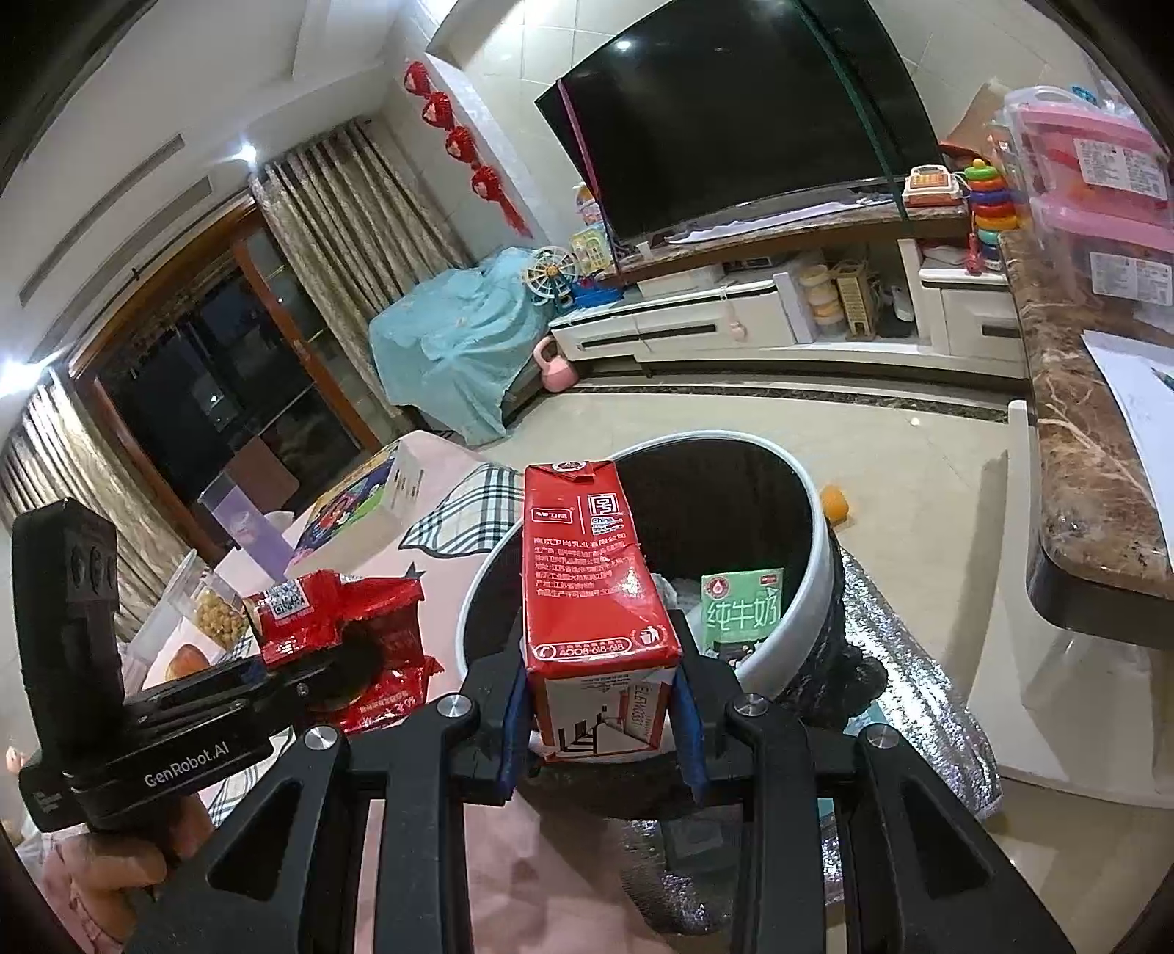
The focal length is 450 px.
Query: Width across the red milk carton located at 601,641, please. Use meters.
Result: 0.030 m
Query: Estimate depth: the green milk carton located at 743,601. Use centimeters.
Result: The camera is 22.7 cm from the green milk carton located at 743,601.
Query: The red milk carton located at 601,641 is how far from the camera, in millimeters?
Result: That's 89 mm.
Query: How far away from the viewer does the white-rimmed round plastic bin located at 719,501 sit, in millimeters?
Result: I'd say 279 mm.
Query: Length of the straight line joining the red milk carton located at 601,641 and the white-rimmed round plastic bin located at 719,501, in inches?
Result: Close to 8.2 in.
